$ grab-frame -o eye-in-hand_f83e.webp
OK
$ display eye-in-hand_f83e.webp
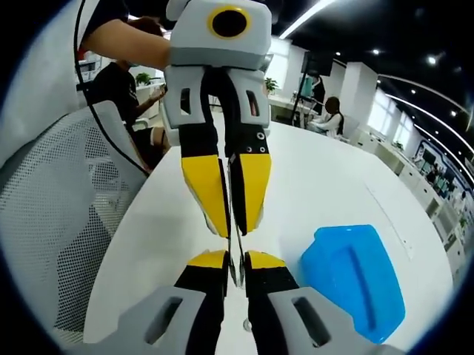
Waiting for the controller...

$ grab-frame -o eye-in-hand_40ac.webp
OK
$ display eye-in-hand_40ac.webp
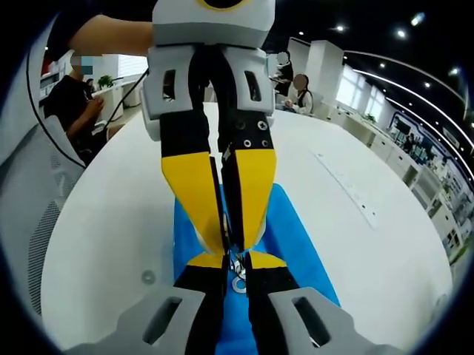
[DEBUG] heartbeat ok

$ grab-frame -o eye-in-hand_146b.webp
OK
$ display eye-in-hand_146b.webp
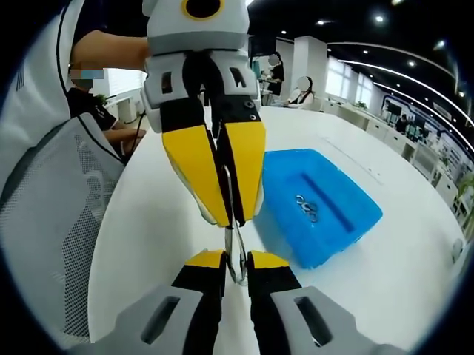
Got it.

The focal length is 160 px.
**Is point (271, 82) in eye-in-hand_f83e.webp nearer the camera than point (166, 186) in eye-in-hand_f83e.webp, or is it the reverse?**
point (166, 186) in eye-in-hand_f83e.webp

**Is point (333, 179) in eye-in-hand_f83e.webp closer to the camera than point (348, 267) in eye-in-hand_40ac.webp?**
No.

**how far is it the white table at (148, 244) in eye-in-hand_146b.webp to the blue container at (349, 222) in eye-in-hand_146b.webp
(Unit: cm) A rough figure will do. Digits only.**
27

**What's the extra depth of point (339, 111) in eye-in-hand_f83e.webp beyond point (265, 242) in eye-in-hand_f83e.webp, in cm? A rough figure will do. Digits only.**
154

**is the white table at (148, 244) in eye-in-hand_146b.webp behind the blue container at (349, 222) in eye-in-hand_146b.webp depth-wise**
No.

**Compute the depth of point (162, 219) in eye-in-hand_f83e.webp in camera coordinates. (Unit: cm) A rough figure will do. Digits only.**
19

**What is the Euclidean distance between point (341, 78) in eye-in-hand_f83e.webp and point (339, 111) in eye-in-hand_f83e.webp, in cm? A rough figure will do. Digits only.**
290

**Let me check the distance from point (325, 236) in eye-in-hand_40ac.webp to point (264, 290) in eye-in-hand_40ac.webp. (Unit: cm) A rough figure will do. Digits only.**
18

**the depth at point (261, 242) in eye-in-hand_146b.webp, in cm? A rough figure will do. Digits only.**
17

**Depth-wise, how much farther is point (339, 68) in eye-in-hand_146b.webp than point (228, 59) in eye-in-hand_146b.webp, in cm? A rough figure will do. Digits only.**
333

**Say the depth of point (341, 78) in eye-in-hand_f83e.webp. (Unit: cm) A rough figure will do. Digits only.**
308

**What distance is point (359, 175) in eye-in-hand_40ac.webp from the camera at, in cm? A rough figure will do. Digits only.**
38

